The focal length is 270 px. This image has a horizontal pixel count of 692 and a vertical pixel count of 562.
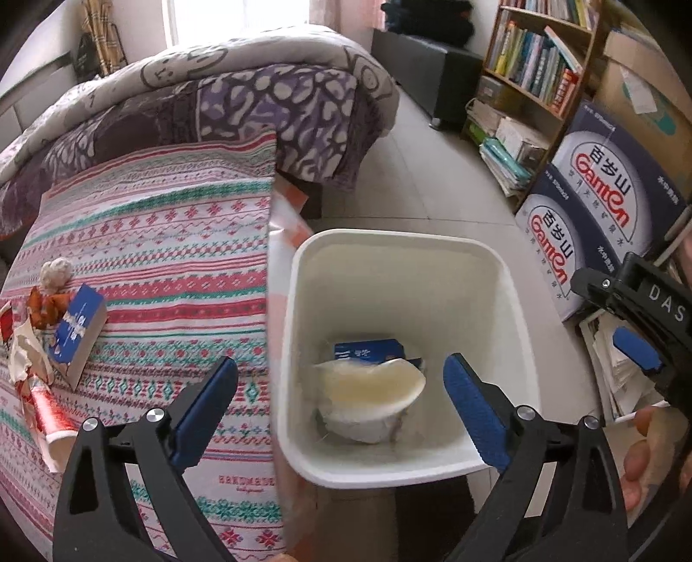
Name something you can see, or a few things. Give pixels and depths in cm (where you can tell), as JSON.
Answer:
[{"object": "bed", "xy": [173, 242], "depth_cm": 24.1}, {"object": "bookshelf", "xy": [532, 65]}, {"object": "white bin", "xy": [514, 302], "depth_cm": 22.9}, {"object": "red-and-white wrapper", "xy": [43, 402]}, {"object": "blue carton", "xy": [78, 330]}, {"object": "pale curved sheet", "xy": [367, 382]}]

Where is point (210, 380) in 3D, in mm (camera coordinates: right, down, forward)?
(-48, 34, 85)

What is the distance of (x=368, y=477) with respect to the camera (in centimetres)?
15.1

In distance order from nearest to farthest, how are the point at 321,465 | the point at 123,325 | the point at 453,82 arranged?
1. the point at 321,465
2. the point at 123,325
3. the point at 453,82

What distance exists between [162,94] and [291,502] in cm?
62.0

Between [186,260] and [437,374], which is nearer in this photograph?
[186,260]

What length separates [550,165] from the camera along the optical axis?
49.2 centimetres

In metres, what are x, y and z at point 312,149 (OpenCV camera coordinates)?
(-0.044, -0.212, 0.373)

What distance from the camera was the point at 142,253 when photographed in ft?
0.76

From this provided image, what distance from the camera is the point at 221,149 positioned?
35.7 centimetres

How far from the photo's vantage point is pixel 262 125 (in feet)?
1.19

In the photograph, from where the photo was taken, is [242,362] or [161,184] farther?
[161,184]

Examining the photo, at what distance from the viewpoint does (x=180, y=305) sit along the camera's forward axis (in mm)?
204

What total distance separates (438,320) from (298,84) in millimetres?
434

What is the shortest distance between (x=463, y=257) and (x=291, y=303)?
19.1cm

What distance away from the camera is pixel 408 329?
418mm

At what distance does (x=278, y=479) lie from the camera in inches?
5.72

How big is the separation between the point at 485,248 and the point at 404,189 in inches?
20.27
